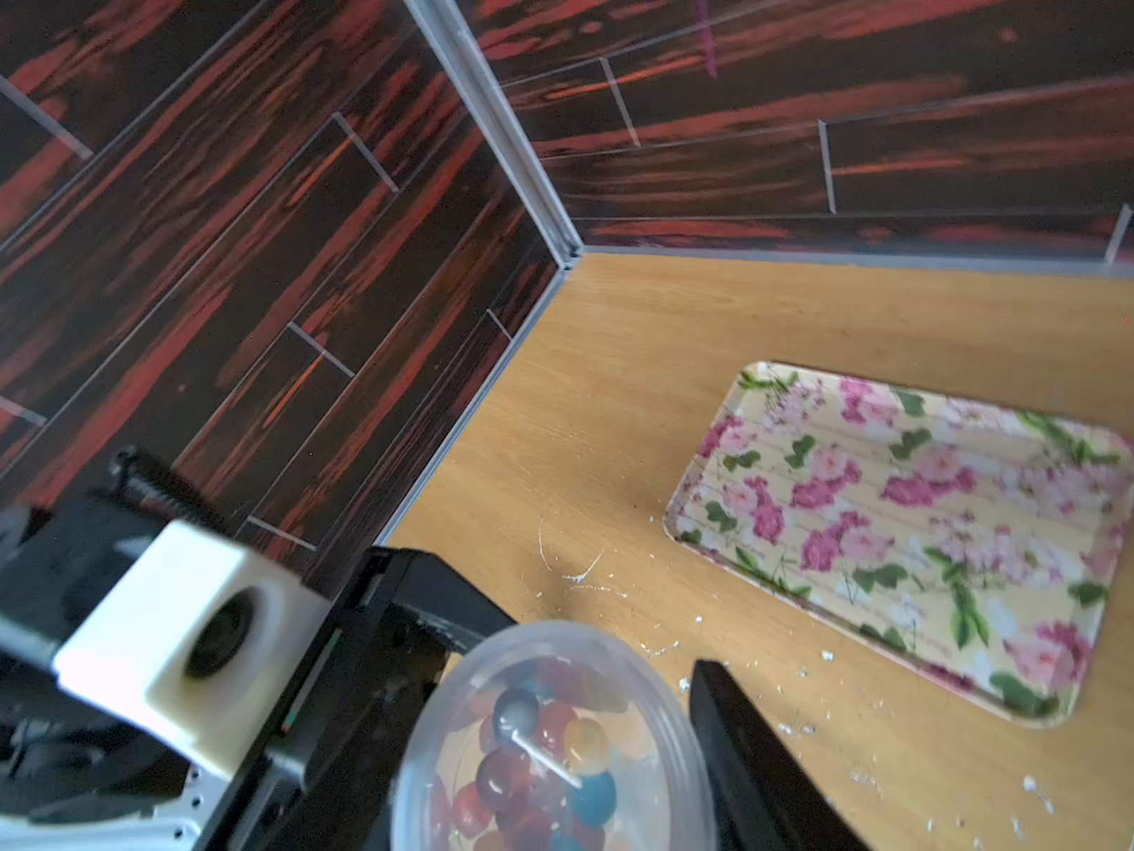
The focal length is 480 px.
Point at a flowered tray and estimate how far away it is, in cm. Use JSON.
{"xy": [926, 515], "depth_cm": 38.4}
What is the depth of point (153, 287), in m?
0.521
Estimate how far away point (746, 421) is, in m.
0.508
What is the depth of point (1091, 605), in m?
0.312
